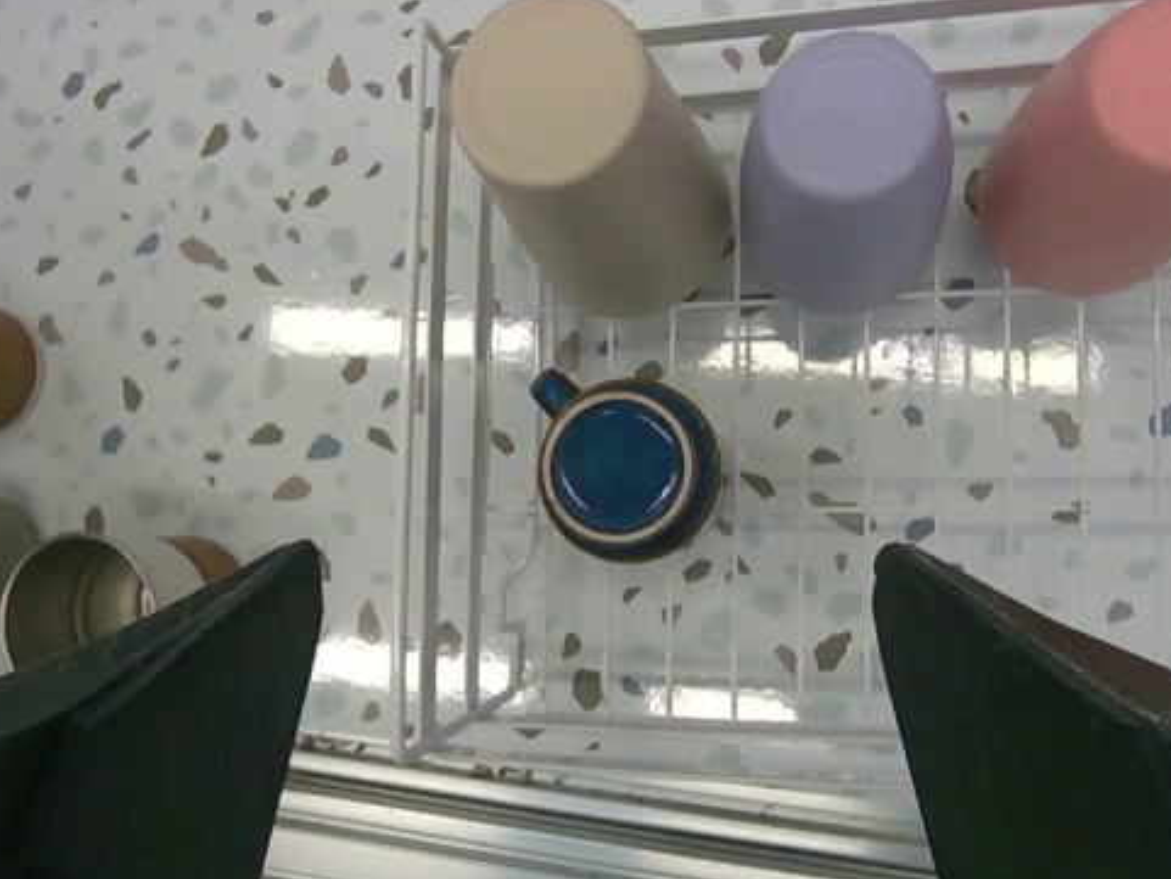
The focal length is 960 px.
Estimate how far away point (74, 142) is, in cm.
51.3
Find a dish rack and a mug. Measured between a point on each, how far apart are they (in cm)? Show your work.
Dish rack: pixel (1138, 461), depth ≈ 39.8 cm
Mug: pixel (629, 451), depth ≈ 31.6 cm
Gap across the image ≈ 21.6 cm
Depth gap = 39.8 - 31.6 = 8.2 cm
Straight-line distance = √(gap across the image² + depth gap²) = √(21.6² + 8.2²) = 23.1 cm
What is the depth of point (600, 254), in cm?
32.8
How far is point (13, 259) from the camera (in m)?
0.517
